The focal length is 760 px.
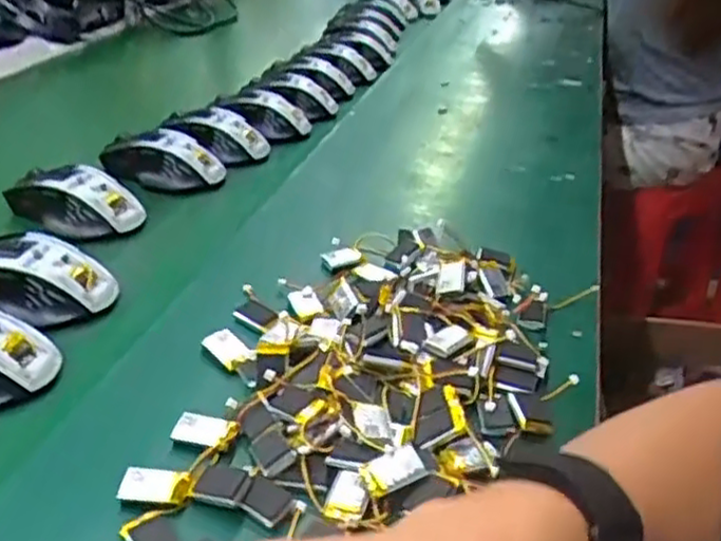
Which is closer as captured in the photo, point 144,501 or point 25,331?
point 144,501

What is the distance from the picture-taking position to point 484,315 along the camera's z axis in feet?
1.709

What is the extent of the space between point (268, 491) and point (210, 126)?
0.484m

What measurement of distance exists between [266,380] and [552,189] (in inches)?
19.11

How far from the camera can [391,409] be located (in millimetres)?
455

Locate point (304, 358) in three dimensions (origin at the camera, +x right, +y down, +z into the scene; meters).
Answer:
(-0.035, 0.056, 0.482)

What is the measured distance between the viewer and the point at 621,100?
1.577m

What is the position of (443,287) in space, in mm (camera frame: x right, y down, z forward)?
(59, 12, 534)

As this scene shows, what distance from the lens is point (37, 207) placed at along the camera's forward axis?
63.2 cm

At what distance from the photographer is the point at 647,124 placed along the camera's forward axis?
153.5cm

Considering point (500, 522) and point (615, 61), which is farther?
point (615, 61)

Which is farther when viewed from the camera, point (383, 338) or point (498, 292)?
point (498, 292)

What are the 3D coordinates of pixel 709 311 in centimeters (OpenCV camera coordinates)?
(97.4, 11.3, 206.7)

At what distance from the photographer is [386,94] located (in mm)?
1015

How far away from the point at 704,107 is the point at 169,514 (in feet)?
4.951

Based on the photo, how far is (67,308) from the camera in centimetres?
52.5

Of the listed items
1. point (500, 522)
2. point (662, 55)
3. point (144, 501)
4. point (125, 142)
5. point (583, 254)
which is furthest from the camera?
point (662, 55)

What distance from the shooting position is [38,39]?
1.092m

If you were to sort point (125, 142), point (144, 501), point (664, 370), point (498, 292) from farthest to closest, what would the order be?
1. point (664, 370)
2. point (125, 142)
3. point (498, 292)
4. point (144, 501)

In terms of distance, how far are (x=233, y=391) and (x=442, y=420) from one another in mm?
132

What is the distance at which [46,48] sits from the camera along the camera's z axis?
108.7cm

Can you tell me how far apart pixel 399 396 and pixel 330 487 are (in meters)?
0.085
